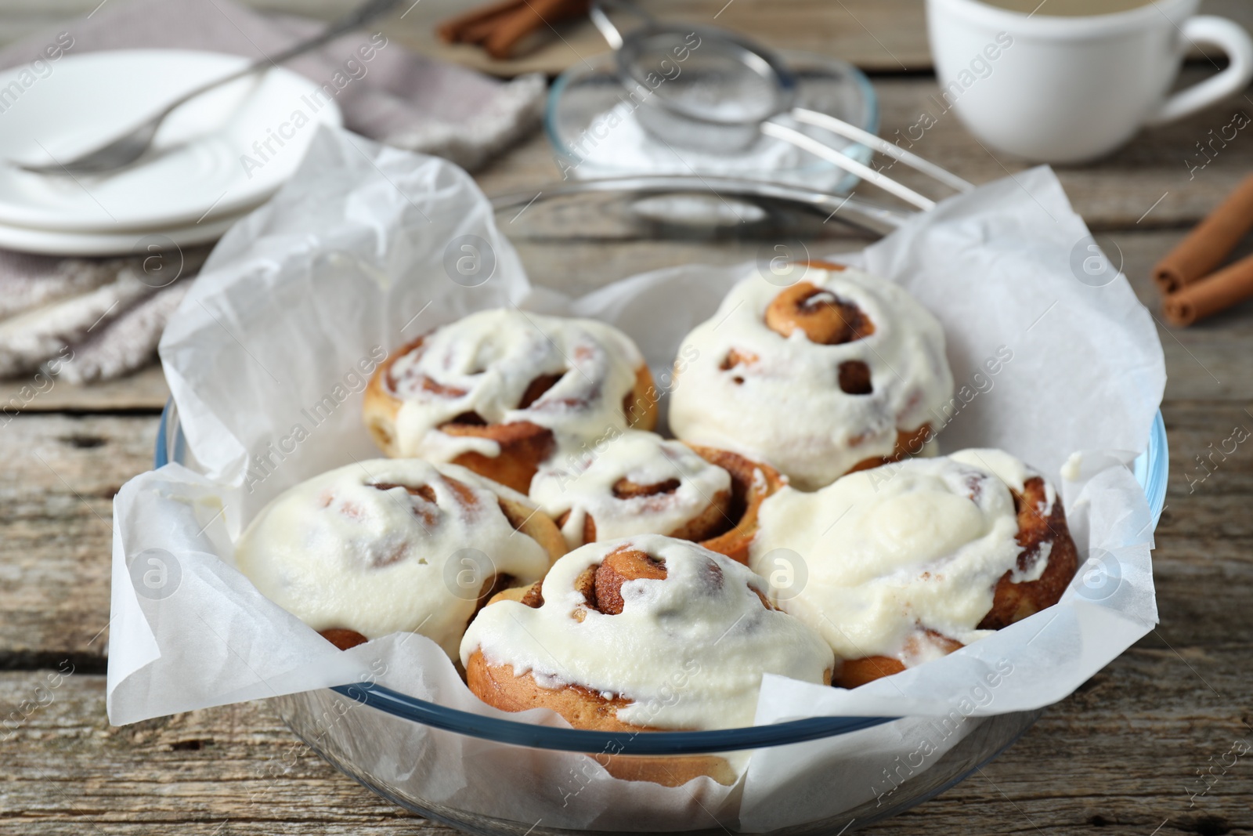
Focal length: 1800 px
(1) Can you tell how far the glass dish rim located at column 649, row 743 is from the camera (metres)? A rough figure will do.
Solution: 0.41 metres
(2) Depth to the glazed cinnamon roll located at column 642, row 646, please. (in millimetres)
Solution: 454 millimetres
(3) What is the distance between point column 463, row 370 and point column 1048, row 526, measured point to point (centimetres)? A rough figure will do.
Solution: 19 centimetres
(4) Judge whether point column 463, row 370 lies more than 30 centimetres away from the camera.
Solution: yes
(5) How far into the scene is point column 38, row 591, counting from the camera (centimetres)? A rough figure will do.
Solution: 60 centimetres
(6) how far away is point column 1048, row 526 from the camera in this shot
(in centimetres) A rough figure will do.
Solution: 51 centimetres
